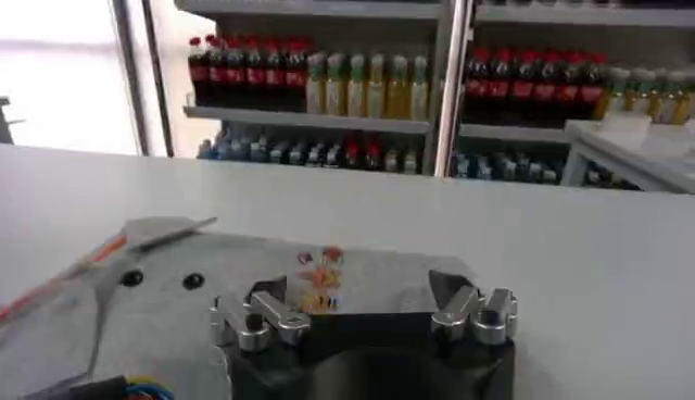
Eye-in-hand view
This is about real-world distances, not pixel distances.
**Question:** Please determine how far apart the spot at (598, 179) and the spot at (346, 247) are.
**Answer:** approximately 1214 mm

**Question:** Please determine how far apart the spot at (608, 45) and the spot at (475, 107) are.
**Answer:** approximately 622 mm

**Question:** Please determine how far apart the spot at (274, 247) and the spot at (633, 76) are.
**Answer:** approximately 1298 mm

